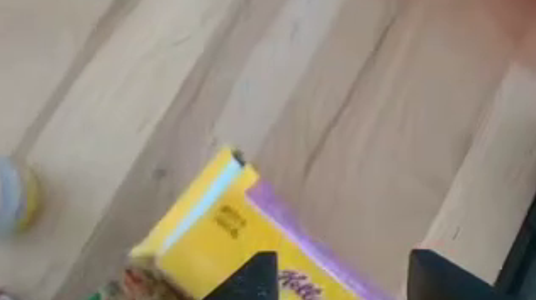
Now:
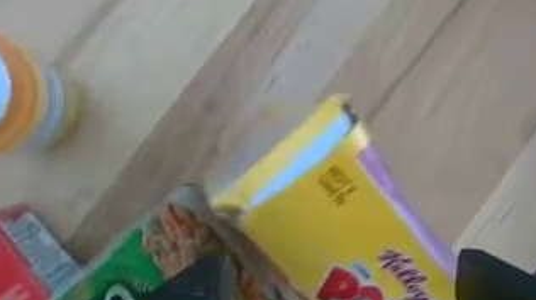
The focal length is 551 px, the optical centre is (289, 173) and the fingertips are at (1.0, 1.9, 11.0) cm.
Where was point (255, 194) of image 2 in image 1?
[164, 240]
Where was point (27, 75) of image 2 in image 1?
out of view
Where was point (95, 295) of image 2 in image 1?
out of view
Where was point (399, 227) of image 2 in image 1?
[291, 249]
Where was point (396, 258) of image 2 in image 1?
[292, 276]
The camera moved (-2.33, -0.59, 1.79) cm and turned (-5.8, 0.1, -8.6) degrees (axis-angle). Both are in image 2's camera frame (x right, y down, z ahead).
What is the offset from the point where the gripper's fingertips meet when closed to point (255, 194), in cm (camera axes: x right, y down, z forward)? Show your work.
Same point in image 1: (164, 240)
Lens distortion: small
With the camera's turn undone = (164, 240) rotated by (5.8, -0.1, 8.6) degrees = (159, 165)
Disparity in x = 159 − 255 = -96 px
Pixels from centre = 159 − 289 = -130 px
Depth = (focal length × move right − pixels from centre × move ahead) / disparity = (551 × (-2.33) − (-130) × 1.79) / (-96) = (-1283.83 − (-232.7)) / (-96) = -1051.13 / (-96) = 10.9 cm
Right of the camera = (x − centre x) × depth / focal length = (255 − 289) × 10.9 / 551 = -0.7 cm
Down from the camera = (y − centre y) × depth / focal length = (194 − 173) × 10.9 / 551 = 0.4 cm
From the fingertips = (right, down, depth) − fingertips = (-0.7, 0.4, 10.9) − (1.0, 1.9, 11.0) = (-1.7, -1.5, -0.1) cm
Would closing now pinch that exact spot? maybe
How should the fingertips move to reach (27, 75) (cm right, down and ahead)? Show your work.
Same point in image 1: out of view, so can't triangulate
Depth ≈ 15.1 cm
Right of the camera = (x − centre x) × depth / focal length = (27 − 289) × 15.1 / 551 = -7.2 cm
Down from the camera = (y − centre y) × depth / focal length = (75 − 173) × 15.1 / 551 = -2.7 cm
From the fingertips = (right, down, depth) − fingertips = (-7.2, -2.7, 15.1) − (1.0, 1.9, 11.0) = (-8.2, -4.6, 4.1) cm
Would closing now pinch that exact spot? no
